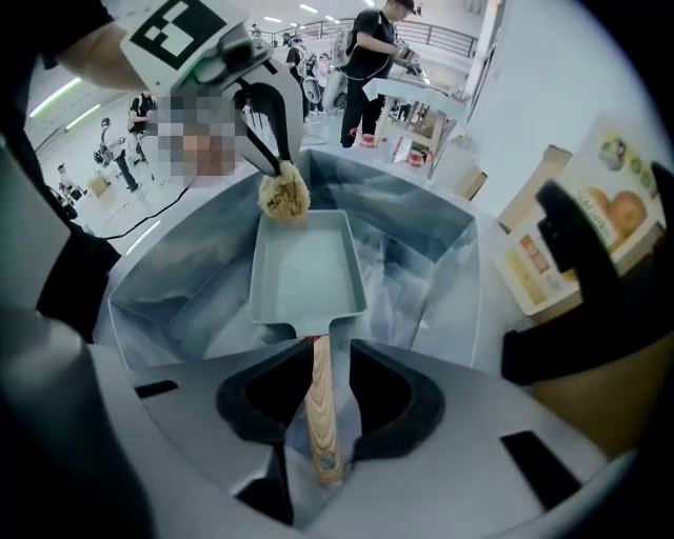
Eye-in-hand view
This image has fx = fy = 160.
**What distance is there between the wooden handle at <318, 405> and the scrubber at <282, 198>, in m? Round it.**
0.21 m

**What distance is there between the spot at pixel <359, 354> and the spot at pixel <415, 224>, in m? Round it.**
0.27 m

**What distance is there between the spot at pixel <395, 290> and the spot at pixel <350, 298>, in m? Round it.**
0.09 m

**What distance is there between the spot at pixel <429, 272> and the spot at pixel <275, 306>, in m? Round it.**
0.30 m

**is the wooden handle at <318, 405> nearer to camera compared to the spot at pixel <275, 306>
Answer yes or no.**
yes

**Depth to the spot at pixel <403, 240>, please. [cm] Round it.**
32 cm

